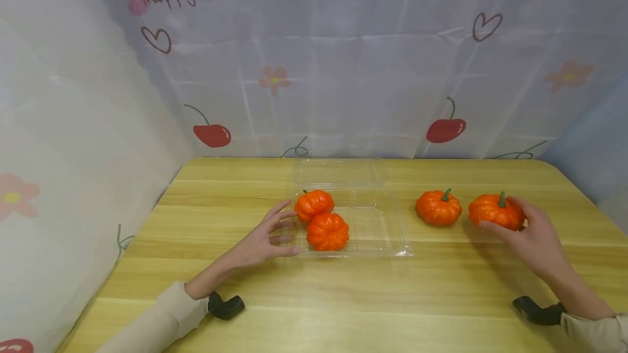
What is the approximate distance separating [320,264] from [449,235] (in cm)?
26.6

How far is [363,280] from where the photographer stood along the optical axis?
0.417m

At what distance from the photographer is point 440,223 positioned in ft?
1.530

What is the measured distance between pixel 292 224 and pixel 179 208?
295mm

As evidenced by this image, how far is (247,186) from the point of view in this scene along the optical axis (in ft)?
1.982

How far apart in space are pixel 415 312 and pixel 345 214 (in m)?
0.224

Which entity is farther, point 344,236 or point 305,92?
point 305,92

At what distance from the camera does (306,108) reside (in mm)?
566

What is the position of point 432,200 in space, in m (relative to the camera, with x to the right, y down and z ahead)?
(0.247, 0.054, 0.479)

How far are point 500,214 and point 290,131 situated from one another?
1.590 ft

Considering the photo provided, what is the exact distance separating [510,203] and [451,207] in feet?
0.298

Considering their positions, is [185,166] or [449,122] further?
[185,166]

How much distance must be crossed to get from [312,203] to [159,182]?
0.404 m

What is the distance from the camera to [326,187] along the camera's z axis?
1.886 feet

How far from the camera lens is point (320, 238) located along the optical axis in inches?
16.60

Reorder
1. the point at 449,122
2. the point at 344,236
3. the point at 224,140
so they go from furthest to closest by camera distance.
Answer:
the point at 224,140
the point at 449,122
the point at 344,236

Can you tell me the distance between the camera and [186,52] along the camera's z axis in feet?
1.547

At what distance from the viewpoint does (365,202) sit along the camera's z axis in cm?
53.3

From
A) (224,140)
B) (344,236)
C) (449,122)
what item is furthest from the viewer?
(224,140)

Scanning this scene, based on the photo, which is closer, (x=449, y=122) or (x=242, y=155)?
(x=449, y=122)

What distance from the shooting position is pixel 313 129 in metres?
0.613

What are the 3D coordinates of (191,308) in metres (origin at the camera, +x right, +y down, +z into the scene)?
(-0.170, 0.207, 0.331)

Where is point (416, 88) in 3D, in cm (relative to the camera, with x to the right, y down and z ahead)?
(22.7, -21.3, 50.9)
